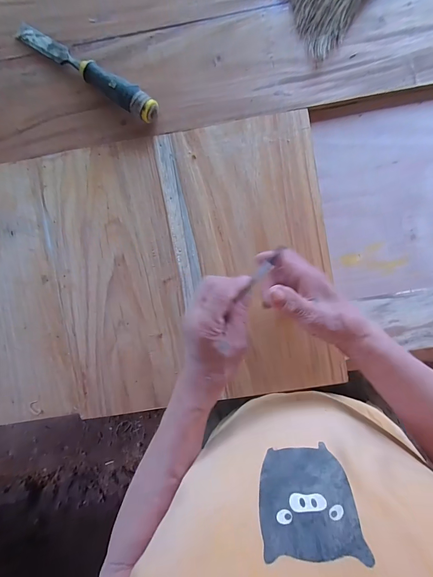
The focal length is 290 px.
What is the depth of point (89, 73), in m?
0.411
